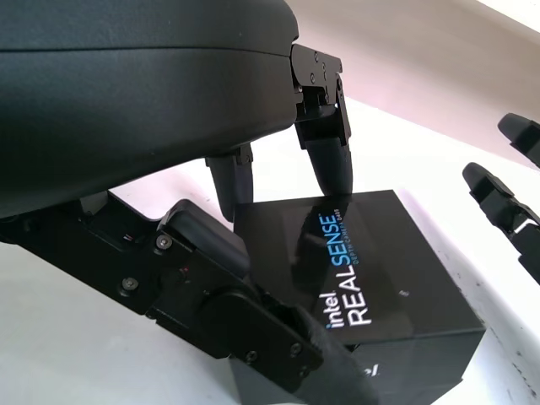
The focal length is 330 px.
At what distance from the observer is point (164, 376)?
0.136 meters

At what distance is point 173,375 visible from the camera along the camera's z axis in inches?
5.43

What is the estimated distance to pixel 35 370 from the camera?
12.4cm
